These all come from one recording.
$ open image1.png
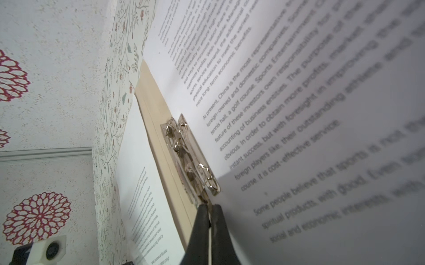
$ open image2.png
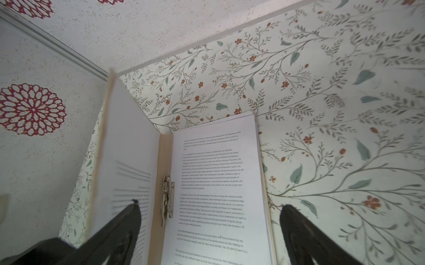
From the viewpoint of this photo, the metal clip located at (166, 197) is 34.7 cm away.
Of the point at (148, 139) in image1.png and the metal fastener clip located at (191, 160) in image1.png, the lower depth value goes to the metal fastener clip located at (191, 160) in image1.png.
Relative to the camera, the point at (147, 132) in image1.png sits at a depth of 19.1 cm.
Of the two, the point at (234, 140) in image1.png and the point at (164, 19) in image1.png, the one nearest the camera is the point at (234, 140) in image1.png.
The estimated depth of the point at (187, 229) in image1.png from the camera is 12.9 cm.
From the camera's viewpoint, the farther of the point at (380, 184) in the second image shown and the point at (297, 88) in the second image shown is the point at (297, 88) in the second image shown.
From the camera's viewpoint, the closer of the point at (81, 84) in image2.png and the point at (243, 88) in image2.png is the point at (243, 88) in image2.png.
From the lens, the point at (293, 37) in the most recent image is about 32.8 cm away.
